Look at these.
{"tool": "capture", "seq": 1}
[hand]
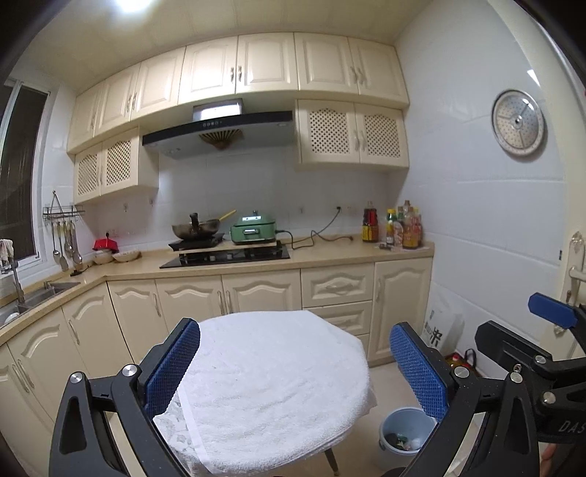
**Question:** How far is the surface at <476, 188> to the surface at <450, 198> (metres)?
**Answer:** 0.2 metres.

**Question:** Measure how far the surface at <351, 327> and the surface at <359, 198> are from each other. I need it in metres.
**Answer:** 0.9 metres.

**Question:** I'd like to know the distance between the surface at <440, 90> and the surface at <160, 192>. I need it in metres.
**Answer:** 2.0 metres.

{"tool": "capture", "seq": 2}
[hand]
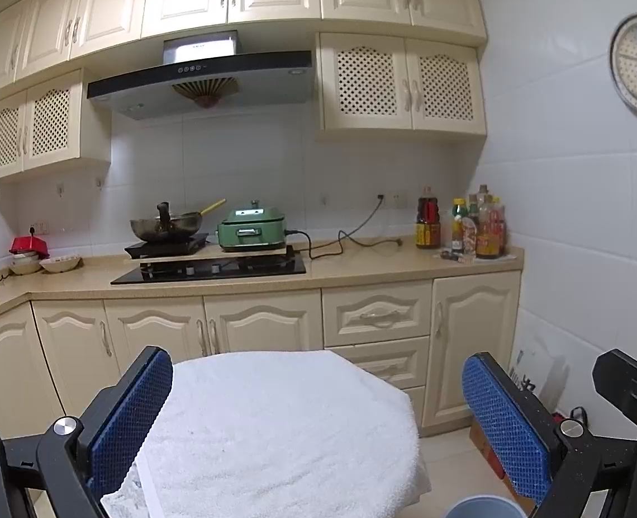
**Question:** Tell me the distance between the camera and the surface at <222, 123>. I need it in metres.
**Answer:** 1.5 metres.

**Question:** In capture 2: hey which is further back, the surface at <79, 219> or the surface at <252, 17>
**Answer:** The surface at <79, 219>.

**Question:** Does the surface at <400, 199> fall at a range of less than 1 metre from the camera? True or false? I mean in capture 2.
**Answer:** False.

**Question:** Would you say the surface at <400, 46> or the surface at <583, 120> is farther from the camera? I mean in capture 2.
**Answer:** The surface at <400, 46>.

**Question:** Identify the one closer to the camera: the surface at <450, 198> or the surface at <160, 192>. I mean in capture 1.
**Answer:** The surface at <450, 198>.

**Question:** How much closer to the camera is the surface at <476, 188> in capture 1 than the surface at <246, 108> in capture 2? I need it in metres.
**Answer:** 0.7 metres.

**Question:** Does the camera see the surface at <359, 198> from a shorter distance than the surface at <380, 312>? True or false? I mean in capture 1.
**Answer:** False.

